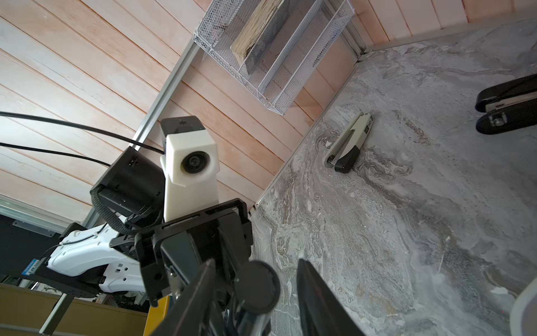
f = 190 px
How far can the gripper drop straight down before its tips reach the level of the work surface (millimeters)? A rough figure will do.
285 millimeters.
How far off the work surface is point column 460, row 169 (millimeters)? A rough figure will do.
0 millimeters.
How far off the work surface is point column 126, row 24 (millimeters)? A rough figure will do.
575 millimeters.
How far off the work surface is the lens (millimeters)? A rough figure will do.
354 millimeters.
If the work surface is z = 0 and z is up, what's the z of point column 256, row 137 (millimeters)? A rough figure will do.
119 millimeters.
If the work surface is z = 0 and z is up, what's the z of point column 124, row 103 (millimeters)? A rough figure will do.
499 millimeters.
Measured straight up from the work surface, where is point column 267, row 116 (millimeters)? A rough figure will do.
130 millimeters.
